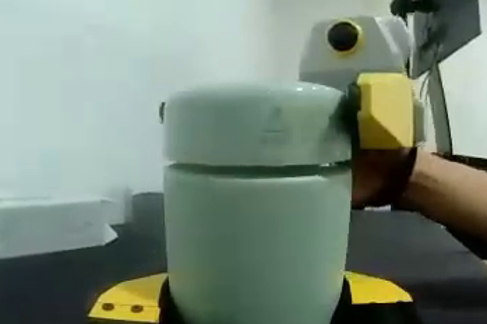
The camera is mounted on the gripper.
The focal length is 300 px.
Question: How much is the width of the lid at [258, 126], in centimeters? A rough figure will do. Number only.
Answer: 2

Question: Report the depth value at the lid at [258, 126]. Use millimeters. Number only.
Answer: 68

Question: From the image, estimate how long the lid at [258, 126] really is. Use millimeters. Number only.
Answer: 49

